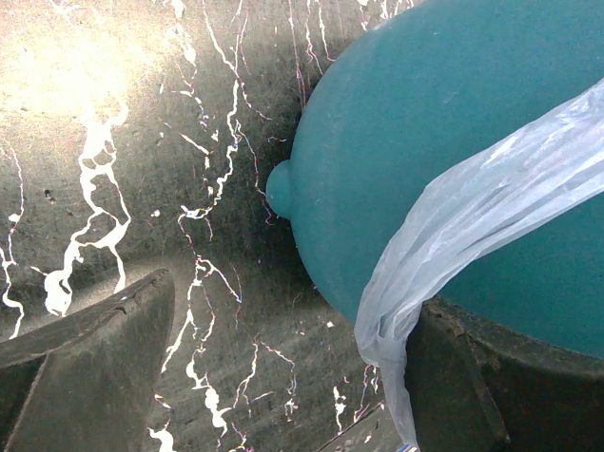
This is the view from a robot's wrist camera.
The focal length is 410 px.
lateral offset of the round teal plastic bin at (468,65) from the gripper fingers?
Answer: 2.3 in right
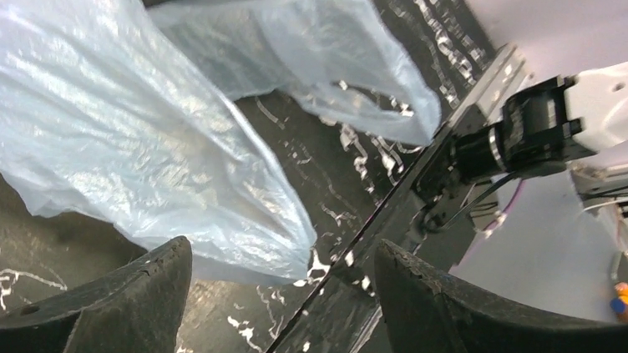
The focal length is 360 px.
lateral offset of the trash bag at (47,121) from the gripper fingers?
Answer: 4.3 in left
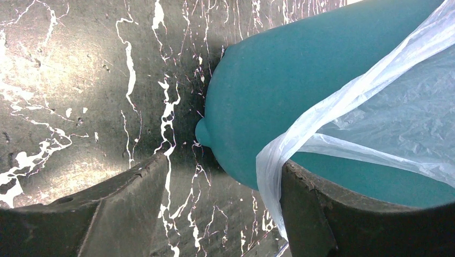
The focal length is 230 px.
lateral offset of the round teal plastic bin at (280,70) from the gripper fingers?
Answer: 2.0 in right
